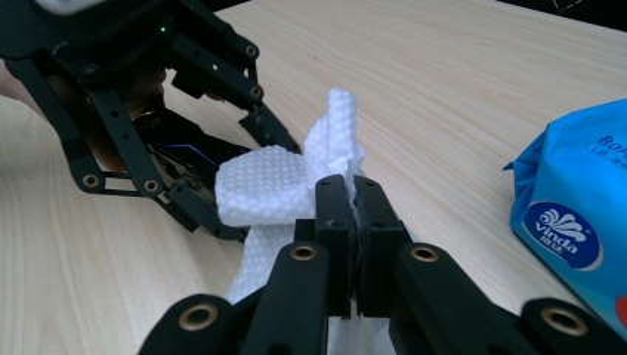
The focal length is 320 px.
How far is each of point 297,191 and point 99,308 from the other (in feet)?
0.475

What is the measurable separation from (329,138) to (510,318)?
0.253ft

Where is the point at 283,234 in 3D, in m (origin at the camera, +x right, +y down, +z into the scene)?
(-0.011, 0.022, 0.123)

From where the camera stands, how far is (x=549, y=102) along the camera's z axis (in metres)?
0.258

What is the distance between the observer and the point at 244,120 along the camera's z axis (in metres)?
0.181

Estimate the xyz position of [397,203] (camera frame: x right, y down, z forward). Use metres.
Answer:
(0.053, 0.016, 0.203)

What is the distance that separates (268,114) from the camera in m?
0.175

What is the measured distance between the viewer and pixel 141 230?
0.680 feet

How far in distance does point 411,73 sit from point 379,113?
0.071 metres

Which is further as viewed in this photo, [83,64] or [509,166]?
[509,166]

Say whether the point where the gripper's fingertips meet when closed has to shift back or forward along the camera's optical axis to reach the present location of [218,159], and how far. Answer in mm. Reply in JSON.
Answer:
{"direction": "forward", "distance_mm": 57}

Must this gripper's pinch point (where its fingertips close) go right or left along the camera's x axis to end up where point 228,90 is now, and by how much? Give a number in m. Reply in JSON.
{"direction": "left", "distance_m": 0.052}

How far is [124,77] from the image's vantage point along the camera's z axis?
0.485 feet

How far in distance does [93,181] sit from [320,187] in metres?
0.100

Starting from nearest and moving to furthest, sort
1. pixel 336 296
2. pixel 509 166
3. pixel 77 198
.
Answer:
1. pixel 336 296
2. pixel 509 166
3. pixel 77 198

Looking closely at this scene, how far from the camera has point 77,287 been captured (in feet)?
0.599

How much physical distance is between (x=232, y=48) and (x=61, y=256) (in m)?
0.166

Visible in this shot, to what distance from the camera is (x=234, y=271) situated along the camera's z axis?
0.181 m

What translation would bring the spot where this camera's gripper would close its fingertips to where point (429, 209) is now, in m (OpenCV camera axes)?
(0.063, 0.013, 0.085)

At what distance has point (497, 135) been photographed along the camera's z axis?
237 millimetres

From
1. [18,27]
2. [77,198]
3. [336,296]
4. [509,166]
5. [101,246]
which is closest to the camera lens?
[336,296]

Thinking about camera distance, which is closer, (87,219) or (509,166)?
(509,166)

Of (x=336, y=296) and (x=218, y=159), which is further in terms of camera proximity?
(x=218, y=159)

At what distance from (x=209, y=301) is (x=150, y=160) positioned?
10.6cm

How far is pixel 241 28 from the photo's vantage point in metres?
0.420

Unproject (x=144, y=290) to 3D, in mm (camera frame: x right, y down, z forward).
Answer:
(-94, 63, 178)

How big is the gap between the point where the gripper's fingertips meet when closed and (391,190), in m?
0.107
